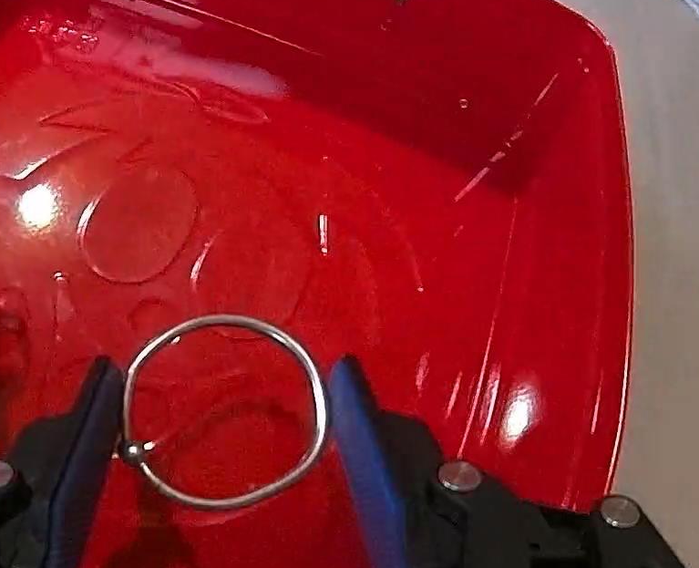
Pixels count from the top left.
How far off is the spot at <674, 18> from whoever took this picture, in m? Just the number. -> 0.361
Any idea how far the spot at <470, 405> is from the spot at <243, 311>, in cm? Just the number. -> 7.5
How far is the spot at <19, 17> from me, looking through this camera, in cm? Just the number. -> 17.7
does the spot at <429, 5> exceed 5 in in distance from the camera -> yes
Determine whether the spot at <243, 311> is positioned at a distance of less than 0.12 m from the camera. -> no
